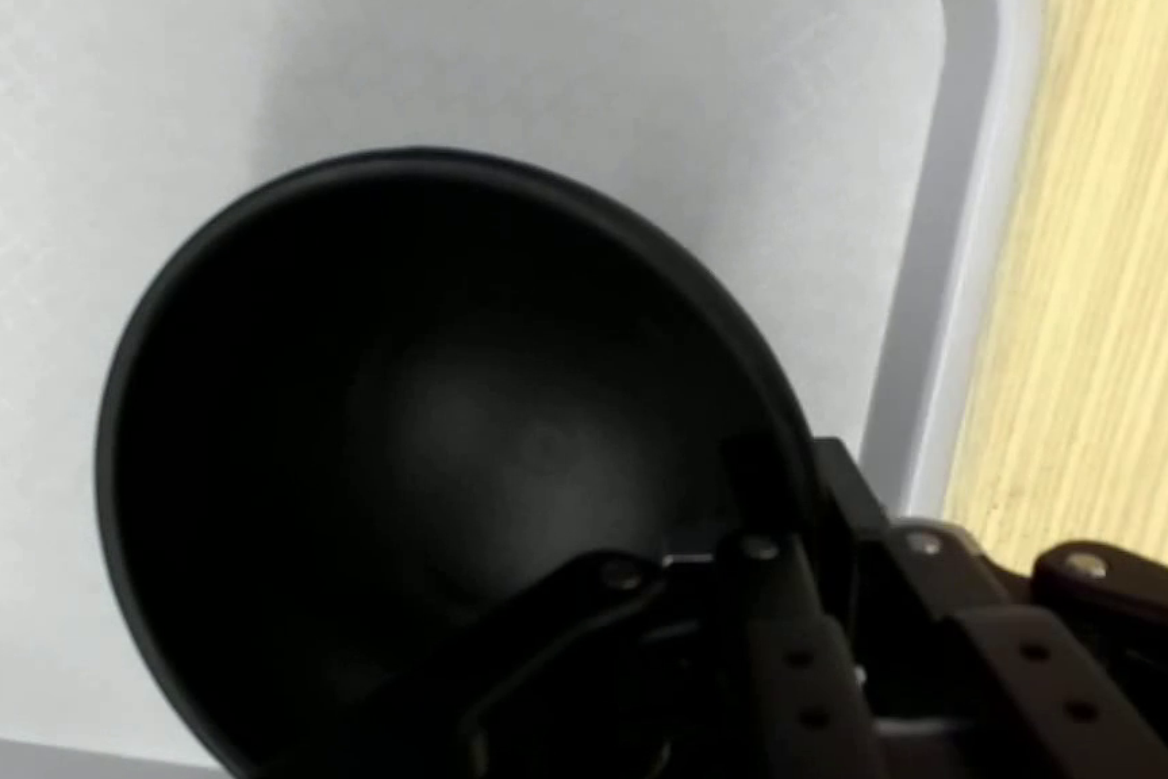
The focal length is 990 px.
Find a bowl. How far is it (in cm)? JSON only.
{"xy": [448, 398], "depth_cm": 20.7}
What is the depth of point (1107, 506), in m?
0.280
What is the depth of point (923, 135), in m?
0.261
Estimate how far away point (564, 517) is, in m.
0.209
